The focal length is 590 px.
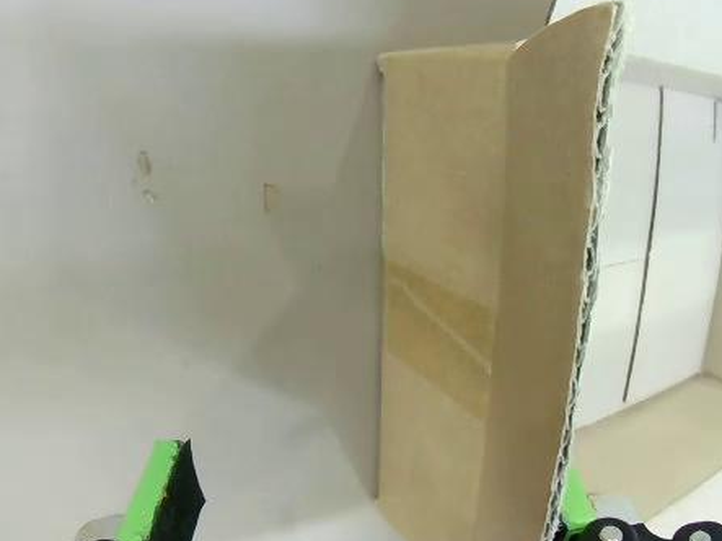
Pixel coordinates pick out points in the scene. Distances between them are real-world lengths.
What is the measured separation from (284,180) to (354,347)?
0.313 feet

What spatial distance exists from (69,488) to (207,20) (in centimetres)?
22.5

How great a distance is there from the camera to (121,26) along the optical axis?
21.2cm

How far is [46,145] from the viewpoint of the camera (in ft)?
0.688

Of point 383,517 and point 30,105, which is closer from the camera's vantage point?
point 30,105

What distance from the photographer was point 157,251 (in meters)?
0.242

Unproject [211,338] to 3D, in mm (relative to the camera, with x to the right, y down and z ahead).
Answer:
(-69, 31, 264)

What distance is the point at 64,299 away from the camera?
228 mm

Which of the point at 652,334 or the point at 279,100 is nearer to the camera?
the point at 279,100

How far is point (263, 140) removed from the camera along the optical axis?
9.94 inches

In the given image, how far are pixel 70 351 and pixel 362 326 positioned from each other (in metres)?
0.144

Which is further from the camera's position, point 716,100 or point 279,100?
point 716,100

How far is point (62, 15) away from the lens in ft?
0.655

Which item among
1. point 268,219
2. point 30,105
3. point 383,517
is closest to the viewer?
point 30,105

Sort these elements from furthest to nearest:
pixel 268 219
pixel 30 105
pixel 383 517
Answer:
pixel 383 517
pixel 268 219
pixel 30 105

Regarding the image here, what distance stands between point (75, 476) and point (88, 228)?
120 mm

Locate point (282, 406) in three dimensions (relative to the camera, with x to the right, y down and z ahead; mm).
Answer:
(-39, 69, 290)

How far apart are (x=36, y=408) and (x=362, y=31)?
22.9cm

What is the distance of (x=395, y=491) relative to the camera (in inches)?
12.22

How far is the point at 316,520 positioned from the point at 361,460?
0.146ft

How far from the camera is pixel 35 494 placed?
238 mm

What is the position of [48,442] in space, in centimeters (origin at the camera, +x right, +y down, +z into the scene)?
(-14.3, 7.9, 23.6)

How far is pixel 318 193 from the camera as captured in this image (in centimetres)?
27.1
